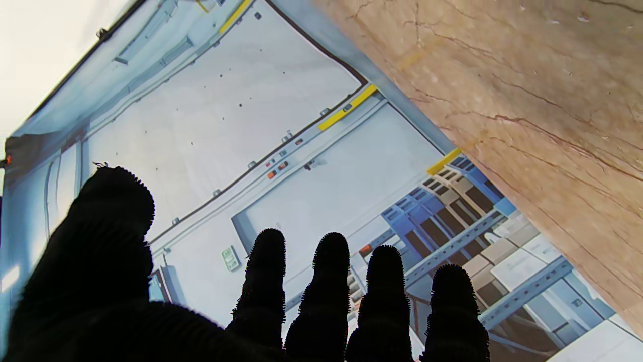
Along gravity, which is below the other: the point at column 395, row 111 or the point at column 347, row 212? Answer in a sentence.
The point at column 395, row 111 is lower.
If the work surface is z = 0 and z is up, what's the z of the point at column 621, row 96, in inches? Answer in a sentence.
It's 0.0 inches up.
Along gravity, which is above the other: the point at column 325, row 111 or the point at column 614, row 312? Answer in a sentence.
The point at column 325, row 111 is higher.
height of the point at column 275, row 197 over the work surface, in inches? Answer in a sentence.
It's 12.5 inches up.
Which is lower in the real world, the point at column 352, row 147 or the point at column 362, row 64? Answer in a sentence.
It's the point at column 362, row 64.
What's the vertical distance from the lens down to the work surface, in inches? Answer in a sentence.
It's 6.6 inches up.
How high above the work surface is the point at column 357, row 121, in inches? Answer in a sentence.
Its height is 3.9 inches.
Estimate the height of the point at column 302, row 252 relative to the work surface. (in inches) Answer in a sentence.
It's 12.5 inches up.
